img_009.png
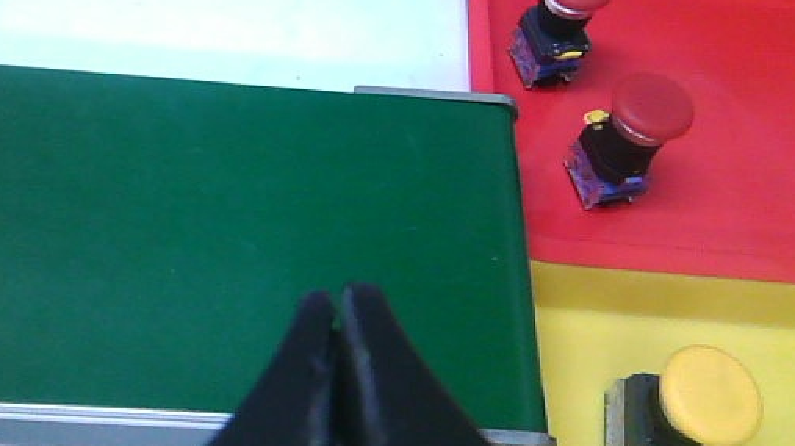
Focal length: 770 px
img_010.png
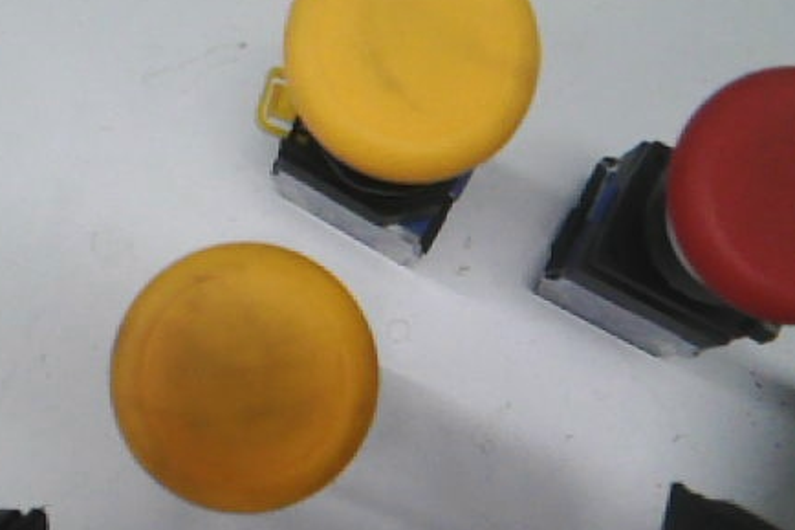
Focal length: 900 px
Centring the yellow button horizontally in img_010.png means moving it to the right.
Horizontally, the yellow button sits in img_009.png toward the right.
